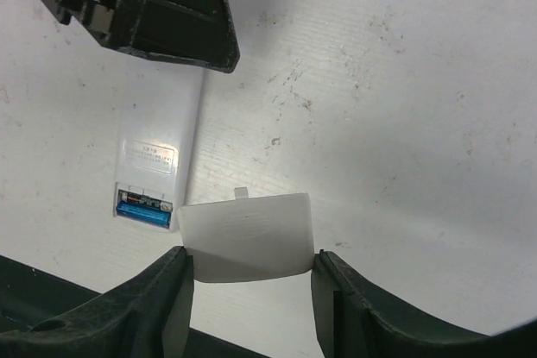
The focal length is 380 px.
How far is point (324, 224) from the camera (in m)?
0.28
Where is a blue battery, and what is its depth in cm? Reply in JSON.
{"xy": [156, 217], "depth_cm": 29.0}
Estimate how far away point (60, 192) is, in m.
0.32
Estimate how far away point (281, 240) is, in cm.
14.0
